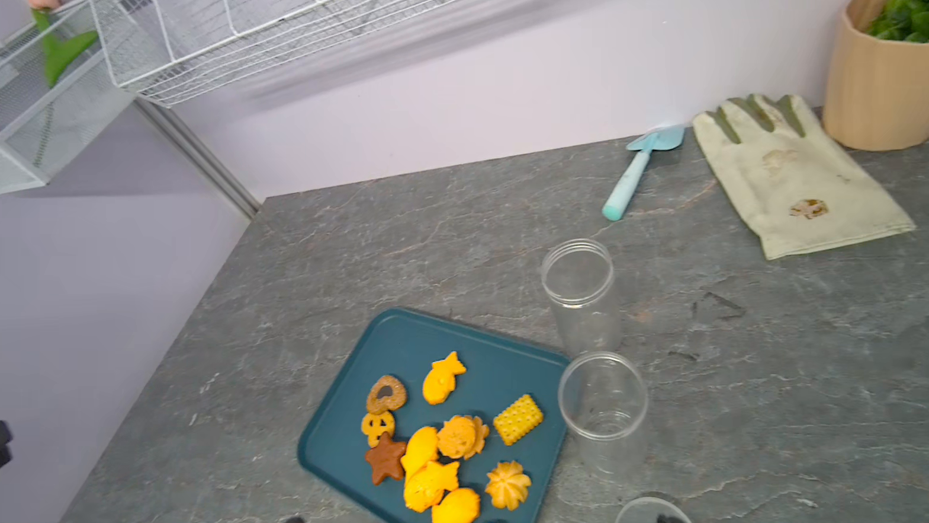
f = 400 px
Is the glove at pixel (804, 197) narrow enough for the fingers, given they open to 0.2m? (Y/N)
Answer:
Y
To reach the blue tray at pixel (406, 338), which way would the glove need to slide across the image, right or left?
Answer:
left
In the image, to move the glove to the blue tray at pixel (406, 338), is the direction down or up?
Answer:
down
